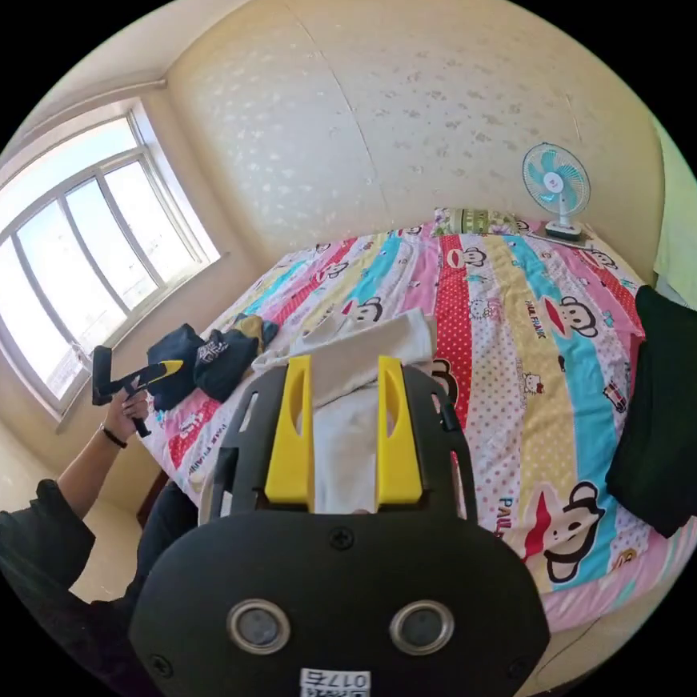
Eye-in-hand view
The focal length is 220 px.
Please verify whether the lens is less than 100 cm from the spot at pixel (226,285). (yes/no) no
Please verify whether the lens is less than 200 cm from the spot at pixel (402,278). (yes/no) yes
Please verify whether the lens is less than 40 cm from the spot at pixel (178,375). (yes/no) no
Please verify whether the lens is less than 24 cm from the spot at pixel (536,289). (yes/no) no
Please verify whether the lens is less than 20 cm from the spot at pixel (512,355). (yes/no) no
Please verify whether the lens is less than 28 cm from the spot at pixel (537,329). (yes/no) no
